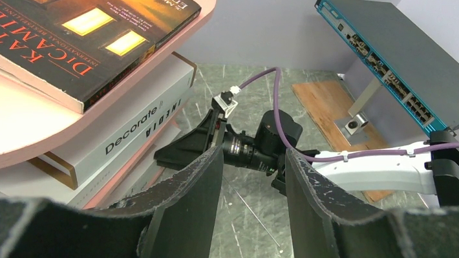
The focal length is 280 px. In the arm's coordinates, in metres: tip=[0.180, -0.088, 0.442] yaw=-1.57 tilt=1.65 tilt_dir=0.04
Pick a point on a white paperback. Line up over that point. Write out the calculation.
White paperback: pixel (77, 158)
Spot straight below the gripper: (218, 208)
Gap right in the picture ≈ -0.123 m
Gap up in the picture ≈ 0.065 m
Picture right, in the arm's axes = (cos(yaw), sin(yaw)) = (cos(-1.57), sin(-1.57)) = (0.001, -1.000)
Picture up, in the arm's axes = (-sin(yaw), cos(yaw)) = (1.000, 0.001)
Move = gap right * picture right + gap up * picture up = -0.123 * (0.001, -1.000) + 0.065 * (1.000, 0.001) = (0.065, 0.123) m
Target = tip + move = (0.180, -0.088) + (0.065, 0.123) = (0.245, 0.035) m
Distance to move = sqrt(0.065^2 + 0.123^2) = 0.139 m
Lined up already (within 0.02 m)? 0.139 >= 0.02, so no
